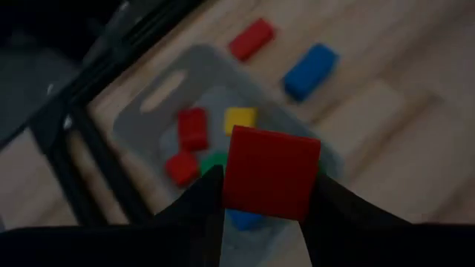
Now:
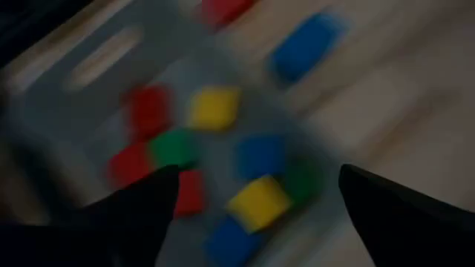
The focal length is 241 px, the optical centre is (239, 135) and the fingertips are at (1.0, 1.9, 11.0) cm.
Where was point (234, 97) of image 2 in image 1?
[254, 112]
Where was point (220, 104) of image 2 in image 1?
[244, 117]
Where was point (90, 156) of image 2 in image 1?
[152, 161]
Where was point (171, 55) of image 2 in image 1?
[207, 85]
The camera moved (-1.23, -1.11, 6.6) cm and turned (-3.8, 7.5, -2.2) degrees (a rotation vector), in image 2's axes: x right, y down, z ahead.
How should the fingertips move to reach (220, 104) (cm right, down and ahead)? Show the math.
Match in image 1: (244, 117)
Lens distortion: small
Corrected for the turn = (244, 117) rotated by (3.8, -7.5, 2.2) degrees = (213, 100)
Disparity in x = 213 - 220 = -7 px, too small to triangulate
Estimated depth: about 20.8 cm
Right of the camera = (x - centre x) * depth / focal length = (220 - 239) * 20.8 / 241 = -1.6 cm
Down from the camera = (y - centre y) * depth / focal length = (104 - 135) * 20.8 / 241 = -2.7 cm
From the fingertips = (right, down, depth) - fingertips = (-1.6, -2.7, 20.8) - (1.0, 1.9, 11.0) = (-2.6, -4.6, 9.8) cm
Between the fingers? no
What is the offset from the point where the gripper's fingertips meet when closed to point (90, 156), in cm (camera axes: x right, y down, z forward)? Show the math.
Match in image 1: (152, 161)
Lens distortion: small
Corrected for the turn = (152, 161) rotated by (3.8, -7.5, 2.2) degrees = (114, 142)
Disparity in x = 114 - 90 = 24 px
Pixels from centre = 114 - 239 = -125 px
Depth = (focal length * move right - pixels from centre * move ahead) / disparity = (241 * (-1.23) - (-125) * 6.6) / 24 = (-296.43 - (-825)) / 24 = 528.57 / 24 = 22.0 cm
Right of the camera = (x - centre x) * depth / focal length = (90 - 239) * 22.0 / 241 = -13.6 cm
Down from the camera = (y - centre y) * depth / focal length = (156 - 135) * 22.0 / 241 = 1.9 cm
From the fingertips = (right, down, depth) - fingertips = (-13.6, 1.9, 22.0) - (1.0, 1.9, 11.0) = (-14.6, 0.0, 11.0) cm
Between the fingers? no
